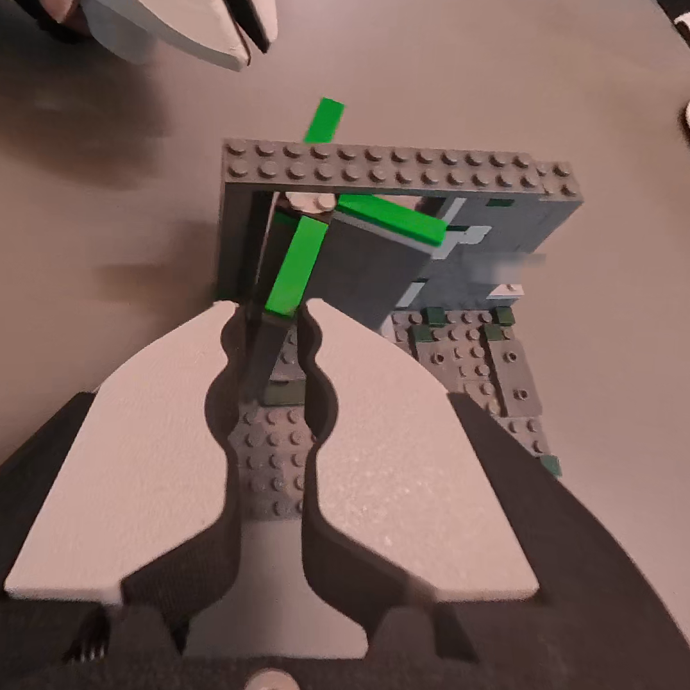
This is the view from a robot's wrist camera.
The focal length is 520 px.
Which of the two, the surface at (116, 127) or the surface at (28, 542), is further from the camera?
The surface at (116, 127).

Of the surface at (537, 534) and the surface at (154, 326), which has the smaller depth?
The surface at (537, 534).

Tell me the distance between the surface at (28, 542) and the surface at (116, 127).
21.8 cm.

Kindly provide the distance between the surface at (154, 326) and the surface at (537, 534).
16.0 cm.

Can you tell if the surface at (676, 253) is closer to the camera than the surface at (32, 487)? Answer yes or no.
No.

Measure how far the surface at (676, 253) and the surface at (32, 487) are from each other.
31.2 cm.

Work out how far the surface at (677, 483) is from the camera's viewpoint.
23.2 cm.

